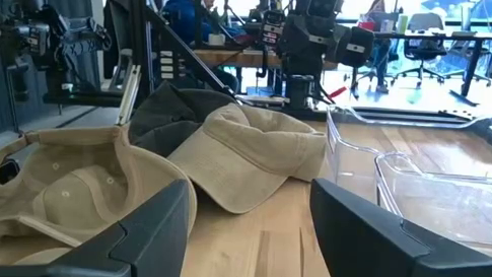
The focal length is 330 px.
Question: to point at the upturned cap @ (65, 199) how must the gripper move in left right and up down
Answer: Left 19.9 centimeters, down 14.1 centimeters.

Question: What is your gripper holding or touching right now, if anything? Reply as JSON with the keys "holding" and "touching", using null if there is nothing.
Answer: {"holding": null, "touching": null}

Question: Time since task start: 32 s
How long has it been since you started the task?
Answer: It has been 32 seconds since I started the task.

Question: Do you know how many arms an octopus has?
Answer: An octopus has eight arms.

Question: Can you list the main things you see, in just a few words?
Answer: Caps, clear plastic containers, a wooden table, black robotic equipment, office chairs.

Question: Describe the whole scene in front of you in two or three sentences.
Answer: Several caps, tan and dark, lie on a wooden tabletop, with clear plastic containers to the right. Black mechanical equipment stands behind them. Further back is a bright room with desks and office chairs.

